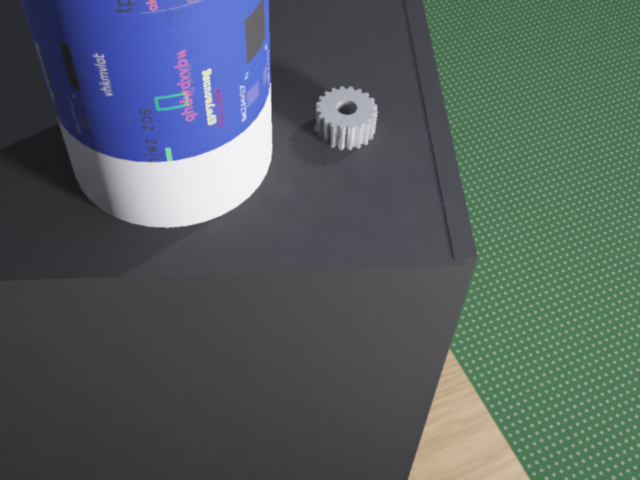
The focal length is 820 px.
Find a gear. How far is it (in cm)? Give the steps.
Position in the image: (346, 118)
Opposite edges: (316, 118), (376, 118)
Apparent size = 376 − 316 = 60 px
Physical size ≈ 2.7 cm
Distance = focal length × physical size / apparent size = 820 × 2.7 / 60 = 36.9 cm
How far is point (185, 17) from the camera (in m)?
0.26
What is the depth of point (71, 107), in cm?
30.0
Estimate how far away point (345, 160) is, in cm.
36.8
